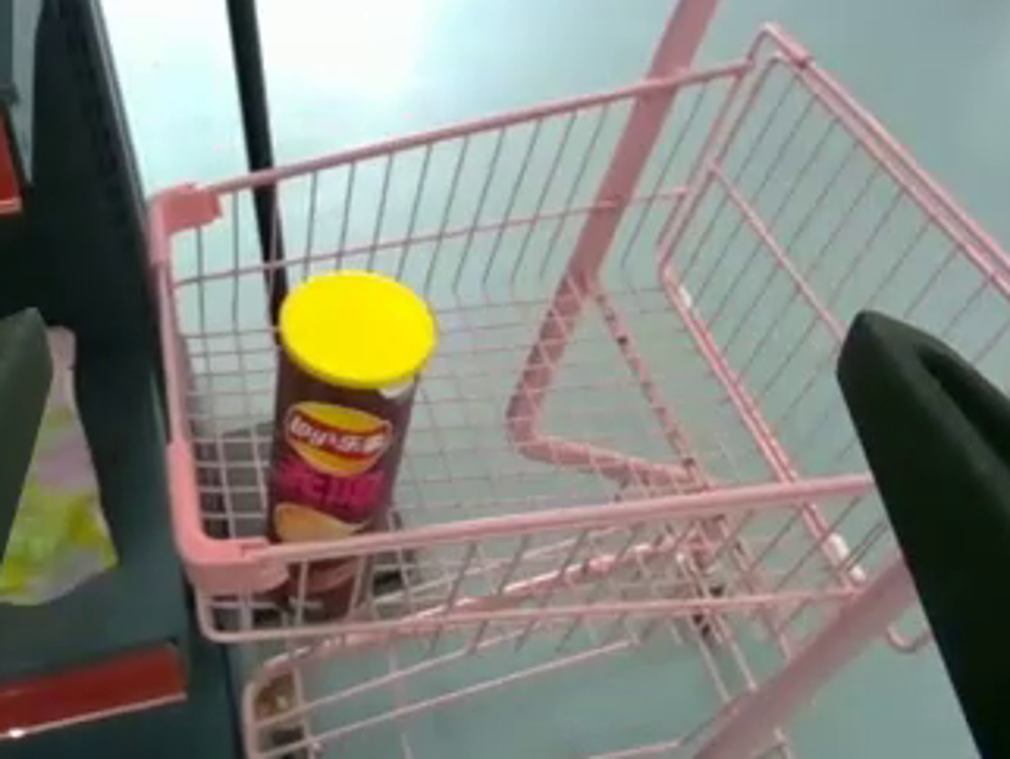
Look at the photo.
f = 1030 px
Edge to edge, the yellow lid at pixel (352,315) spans 6.9 centimeters.
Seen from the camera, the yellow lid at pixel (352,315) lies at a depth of 45.8 centimeters.
